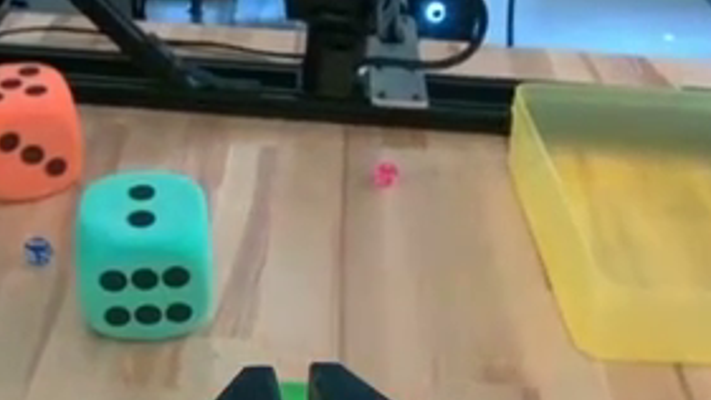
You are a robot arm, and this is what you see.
1. How far does the camera sit from the spot at (18,241)?
57.0 cm.
2. How far does the camera sit from the spot at (272,127)?
73.7 cm.
3. How far does the camera sit from the spot at (292,335)?
52.6 cm.
